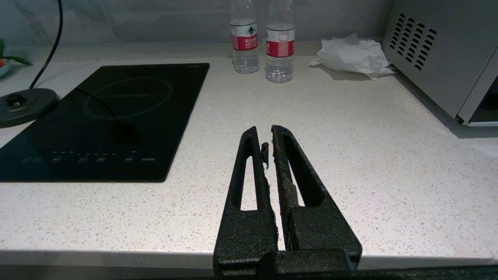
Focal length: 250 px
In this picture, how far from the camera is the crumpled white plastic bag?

Approx. 599 mm

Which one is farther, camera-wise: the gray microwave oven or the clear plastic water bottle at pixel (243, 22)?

The clear plastic water bottle

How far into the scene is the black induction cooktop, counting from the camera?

Approx. 464 mm

